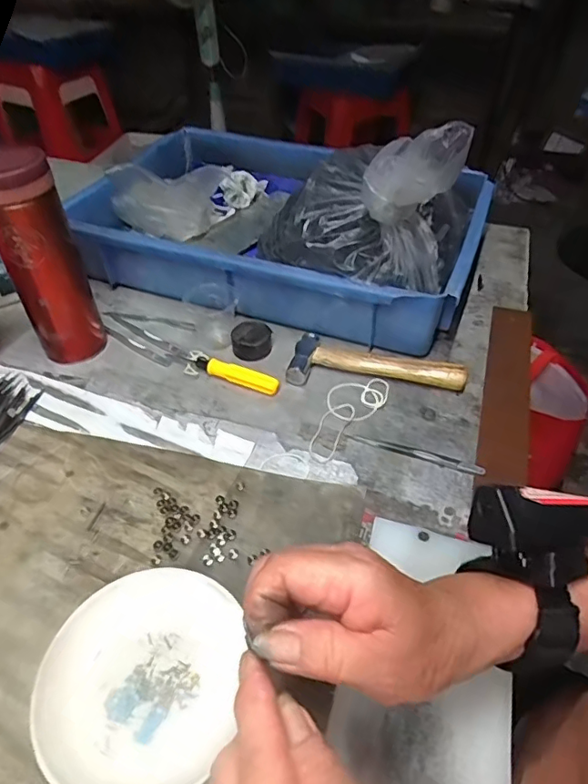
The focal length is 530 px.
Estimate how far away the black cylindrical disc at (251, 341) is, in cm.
52.2
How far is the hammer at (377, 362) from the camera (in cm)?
49.1
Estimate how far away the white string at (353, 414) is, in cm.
46.4
